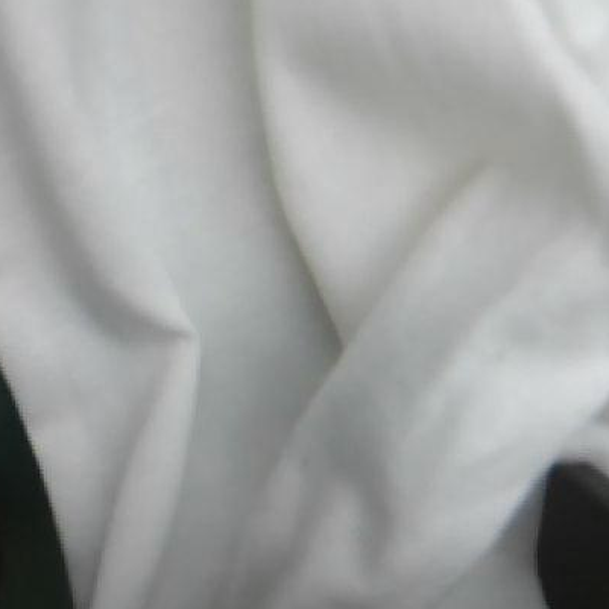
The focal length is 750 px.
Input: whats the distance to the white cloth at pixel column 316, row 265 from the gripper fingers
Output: 4.1 centimeters
